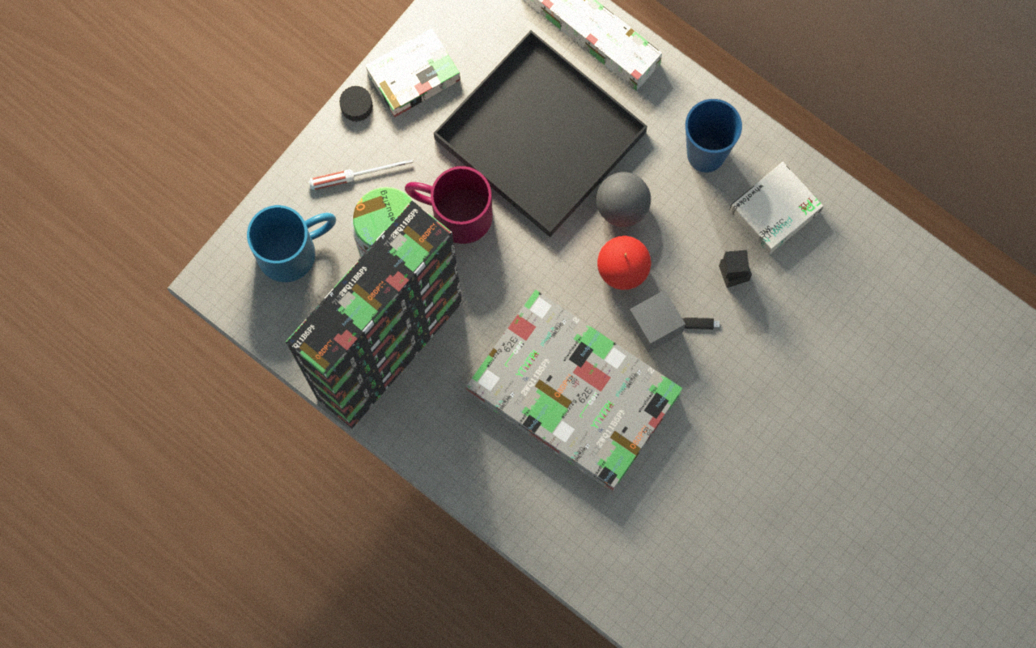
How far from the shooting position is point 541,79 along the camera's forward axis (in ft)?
8.032

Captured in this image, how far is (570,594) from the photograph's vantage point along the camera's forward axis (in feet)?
7.541

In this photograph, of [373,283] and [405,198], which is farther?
[405,198]

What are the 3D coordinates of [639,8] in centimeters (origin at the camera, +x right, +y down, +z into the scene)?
(19.4, -50.5, 313.3)

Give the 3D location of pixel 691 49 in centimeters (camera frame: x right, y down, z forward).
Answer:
(27.7, -43.8, 311.5)

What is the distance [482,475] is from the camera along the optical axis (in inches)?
91.86

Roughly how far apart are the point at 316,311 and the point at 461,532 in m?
0.935

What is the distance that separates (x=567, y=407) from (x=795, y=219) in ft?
1.191

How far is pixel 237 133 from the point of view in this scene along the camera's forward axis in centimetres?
308.8

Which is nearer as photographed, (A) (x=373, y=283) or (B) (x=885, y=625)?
(A) (x=373, y=283)

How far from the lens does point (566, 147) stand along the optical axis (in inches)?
95.54

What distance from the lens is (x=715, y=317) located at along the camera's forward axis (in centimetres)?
237.7

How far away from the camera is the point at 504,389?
2325 millimetres

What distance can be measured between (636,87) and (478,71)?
19.9 centimetres

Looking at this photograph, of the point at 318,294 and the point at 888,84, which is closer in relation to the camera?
the point at 318,294

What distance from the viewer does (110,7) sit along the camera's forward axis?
3.141m

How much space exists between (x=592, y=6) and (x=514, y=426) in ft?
1.748

